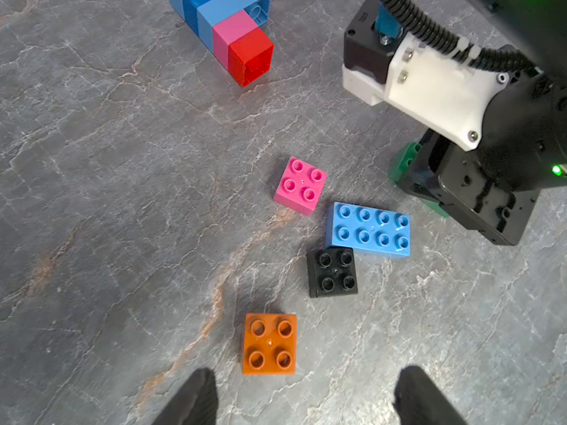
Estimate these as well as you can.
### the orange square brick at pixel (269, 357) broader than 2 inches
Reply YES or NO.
NO

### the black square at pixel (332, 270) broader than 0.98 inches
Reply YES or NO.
YES

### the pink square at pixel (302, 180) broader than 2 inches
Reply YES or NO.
NO

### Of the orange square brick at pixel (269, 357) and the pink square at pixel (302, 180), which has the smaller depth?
The closer one is the orange square brick.

